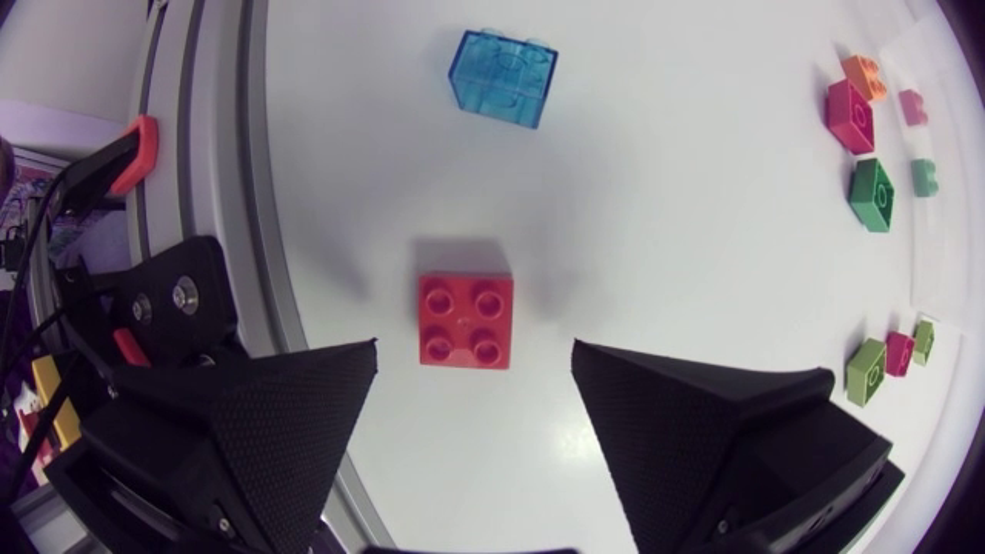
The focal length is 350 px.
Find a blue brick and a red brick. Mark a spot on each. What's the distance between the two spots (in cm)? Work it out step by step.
Blue brick: at (504, 77), depth ~ 9.8 cm
Red brick: at (467, 314), depth ~ 11.5 cm
Gap across the image ~ 7.6 cm
Depth gap = 11.5 - 9.8 = 1.7 cm
Total distance = sqrt(gap across the image**2 + depth gap**2) = sqrt(7.6**2 + 1.7**2) = 7.8 cm
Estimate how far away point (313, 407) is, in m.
0.069
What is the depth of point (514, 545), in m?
0.142
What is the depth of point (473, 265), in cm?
13.3
